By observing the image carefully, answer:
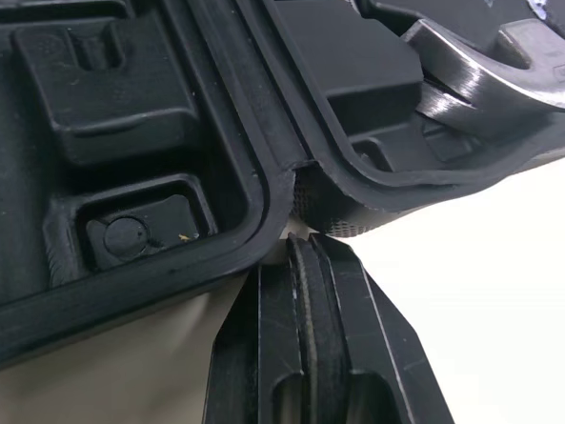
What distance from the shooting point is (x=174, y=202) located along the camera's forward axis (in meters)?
0.094

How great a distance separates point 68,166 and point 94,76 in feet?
0.070

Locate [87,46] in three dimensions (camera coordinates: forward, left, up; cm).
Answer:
(8.6, 4.6, 3.9)

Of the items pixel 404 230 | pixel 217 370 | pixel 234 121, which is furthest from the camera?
pixel 404 230

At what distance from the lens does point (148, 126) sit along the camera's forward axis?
8.3 centimetres

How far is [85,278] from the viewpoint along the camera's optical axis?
60 mm

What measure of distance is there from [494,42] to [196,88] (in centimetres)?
10.2

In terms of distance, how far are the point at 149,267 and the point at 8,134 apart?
4.9 centimetres

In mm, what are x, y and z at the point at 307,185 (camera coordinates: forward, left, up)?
(84, -5, 6)

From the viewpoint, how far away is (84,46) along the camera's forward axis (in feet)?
0.282

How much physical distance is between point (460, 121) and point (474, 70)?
1.5 centimetres

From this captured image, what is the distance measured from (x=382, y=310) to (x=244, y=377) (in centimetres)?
2.7

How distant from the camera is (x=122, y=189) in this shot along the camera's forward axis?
0.088 meters

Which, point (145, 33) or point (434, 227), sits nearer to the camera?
point (145, 33)

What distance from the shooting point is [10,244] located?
7.1cm

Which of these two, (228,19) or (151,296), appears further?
(228,19)

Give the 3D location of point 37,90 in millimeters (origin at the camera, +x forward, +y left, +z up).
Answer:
(77, 51, 25)

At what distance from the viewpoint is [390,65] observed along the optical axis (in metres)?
0.107

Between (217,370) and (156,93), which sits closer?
(217,370)

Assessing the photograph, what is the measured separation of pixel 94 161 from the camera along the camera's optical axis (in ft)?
0.264

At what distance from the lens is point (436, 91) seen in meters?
0.114

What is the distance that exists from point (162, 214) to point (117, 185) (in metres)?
0.012

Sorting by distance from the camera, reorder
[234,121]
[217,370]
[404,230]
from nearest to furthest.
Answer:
[217,370] → [234,121] → [404,230]
